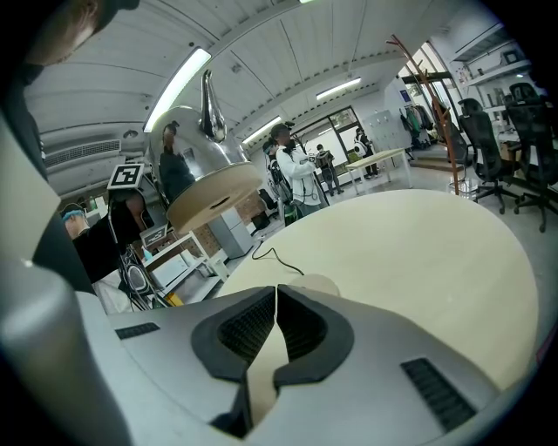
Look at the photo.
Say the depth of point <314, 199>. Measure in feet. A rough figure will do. 4 feet
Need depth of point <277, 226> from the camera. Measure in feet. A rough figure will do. 13 feet
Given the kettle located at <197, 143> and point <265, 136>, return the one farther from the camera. point <265, 136>
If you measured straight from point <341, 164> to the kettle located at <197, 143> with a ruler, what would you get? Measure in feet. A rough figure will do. 17 feet
